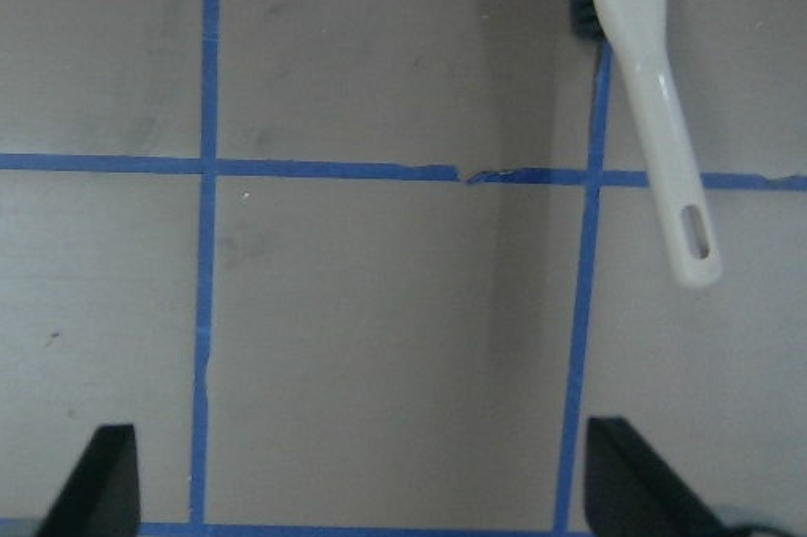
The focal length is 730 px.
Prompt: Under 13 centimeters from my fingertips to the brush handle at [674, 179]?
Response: No

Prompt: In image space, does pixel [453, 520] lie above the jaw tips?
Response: No

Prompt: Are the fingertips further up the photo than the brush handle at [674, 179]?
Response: No

